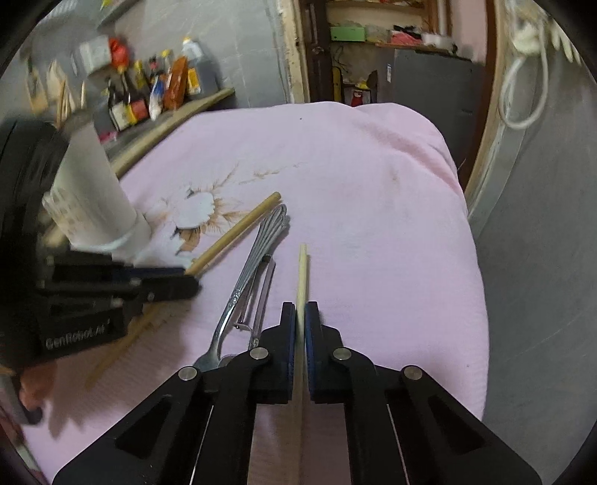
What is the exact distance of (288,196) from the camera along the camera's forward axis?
0.199 meters

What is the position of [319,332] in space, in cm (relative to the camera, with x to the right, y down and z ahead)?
(1.0, 3.7, 9.6)

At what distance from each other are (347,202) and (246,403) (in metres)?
0.161

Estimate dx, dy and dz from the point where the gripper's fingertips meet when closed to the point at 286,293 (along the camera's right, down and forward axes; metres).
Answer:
(-0.007, -0.009, 0.010)

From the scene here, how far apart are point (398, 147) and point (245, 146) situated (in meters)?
0.186

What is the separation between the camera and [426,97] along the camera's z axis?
2.477ft

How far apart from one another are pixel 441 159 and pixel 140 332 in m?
0.316

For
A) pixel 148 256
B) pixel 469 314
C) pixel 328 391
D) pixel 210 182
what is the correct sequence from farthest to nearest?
pixel 210 182, pixel 148 256, pixel 469 314, pixel 328 391

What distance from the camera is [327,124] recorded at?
0.277m

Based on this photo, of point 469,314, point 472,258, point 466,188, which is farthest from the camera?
point 466,188

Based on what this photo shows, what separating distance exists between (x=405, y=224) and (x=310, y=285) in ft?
0.279

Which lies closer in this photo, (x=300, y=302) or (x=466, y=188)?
(x=300, y=302)

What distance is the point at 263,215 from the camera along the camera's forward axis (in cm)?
18.7

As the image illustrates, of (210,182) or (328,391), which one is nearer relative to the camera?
(328,391)

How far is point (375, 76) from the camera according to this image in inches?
44.99

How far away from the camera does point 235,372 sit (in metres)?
0.068

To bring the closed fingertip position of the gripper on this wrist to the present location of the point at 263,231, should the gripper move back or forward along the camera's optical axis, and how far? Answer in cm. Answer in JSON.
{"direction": "forward", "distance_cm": 3.8}

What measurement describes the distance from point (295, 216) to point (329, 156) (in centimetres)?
9.4

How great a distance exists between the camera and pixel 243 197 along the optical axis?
208 mm

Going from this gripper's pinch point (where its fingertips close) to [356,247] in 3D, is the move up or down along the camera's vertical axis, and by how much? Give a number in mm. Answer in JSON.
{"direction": "up", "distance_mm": 38}

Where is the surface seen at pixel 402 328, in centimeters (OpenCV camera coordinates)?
(5.9, 4.4, 11.2)

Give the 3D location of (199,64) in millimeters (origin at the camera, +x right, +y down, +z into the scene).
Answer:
(-312, -595, 511)

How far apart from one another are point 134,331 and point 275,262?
120 mm

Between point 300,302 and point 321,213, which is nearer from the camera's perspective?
point 300,302

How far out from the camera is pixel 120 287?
0.096 metres

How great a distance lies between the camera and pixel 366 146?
0.232m

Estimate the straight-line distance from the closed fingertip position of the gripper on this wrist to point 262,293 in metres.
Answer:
0.027
